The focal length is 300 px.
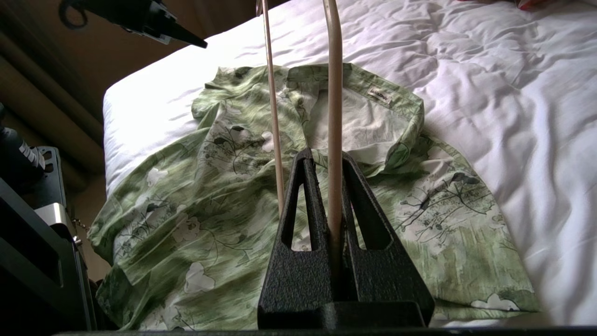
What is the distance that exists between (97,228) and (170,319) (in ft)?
0.934

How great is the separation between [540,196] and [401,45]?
416mm

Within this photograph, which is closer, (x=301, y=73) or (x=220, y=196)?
(x=220, y=196)

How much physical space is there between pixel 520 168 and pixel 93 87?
5.495 ft

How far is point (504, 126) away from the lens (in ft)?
1.557

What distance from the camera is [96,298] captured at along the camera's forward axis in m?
0.496

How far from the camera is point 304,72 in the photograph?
0.591 m

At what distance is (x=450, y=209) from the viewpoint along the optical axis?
1.298 feet

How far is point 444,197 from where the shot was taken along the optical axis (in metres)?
0.405

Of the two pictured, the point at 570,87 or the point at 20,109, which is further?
the point at 20,109

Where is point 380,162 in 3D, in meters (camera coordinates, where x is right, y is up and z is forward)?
(0.129, 0.011, 0.477)

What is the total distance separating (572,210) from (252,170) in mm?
456

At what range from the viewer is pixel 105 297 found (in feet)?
1.577

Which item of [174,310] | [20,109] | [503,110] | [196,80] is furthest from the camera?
[20,109]

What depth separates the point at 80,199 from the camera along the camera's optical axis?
1484mm

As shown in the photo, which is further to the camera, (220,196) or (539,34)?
(539,34)

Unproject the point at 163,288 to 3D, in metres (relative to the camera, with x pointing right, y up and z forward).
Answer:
(-0.187, -0.165, 0.411)

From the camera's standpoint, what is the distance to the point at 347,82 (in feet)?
1.986

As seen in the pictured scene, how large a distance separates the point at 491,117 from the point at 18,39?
62.39 inches

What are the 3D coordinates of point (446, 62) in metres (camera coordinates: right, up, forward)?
(0.297, 0.216, 0.604)

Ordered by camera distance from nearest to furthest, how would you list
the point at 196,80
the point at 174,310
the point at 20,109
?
the point at 174,310, the point at 196,80, the point at 20,109

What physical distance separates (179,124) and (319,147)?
326 millimetres

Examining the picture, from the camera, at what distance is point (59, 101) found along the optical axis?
1.308 metres
